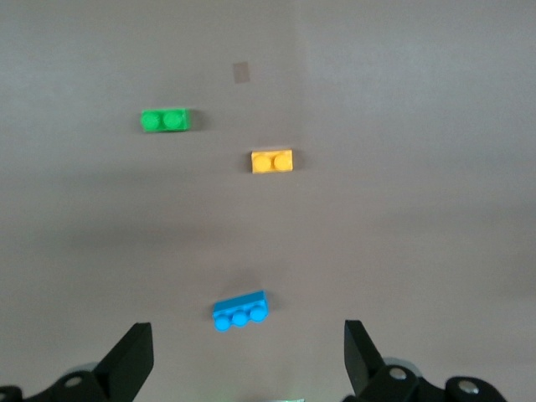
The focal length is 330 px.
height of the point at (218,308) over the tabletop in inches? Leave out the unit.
0.7
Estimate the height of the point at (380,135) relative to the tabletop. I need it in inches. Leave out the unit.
0.0
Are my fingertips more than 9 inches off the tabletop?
Yes
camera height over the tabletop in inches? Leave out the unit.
21.2
